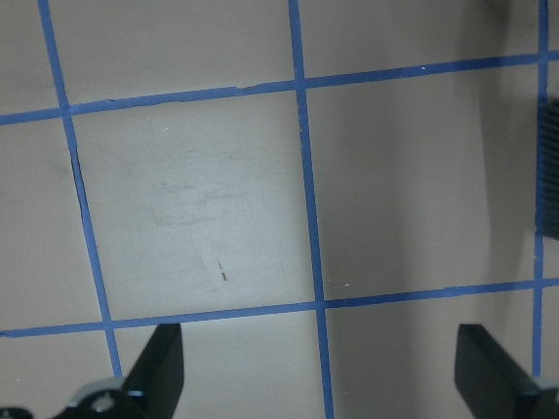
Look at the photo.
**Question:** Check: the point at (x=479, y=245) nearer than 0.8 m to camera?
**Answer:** Yes.

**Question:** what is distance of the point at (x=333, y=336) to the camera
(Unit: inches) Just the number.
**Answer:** 20.1

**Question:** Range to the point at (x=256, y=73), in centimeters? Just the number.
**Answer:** 45.6

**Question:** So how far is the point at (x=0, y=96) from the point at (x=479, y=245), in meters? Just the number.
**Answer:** 0.519

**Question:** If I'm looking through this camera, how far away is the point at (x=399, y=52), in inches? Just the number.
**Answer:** 17.7

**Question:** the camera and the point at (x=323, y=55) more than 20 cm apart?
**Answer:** Yes.

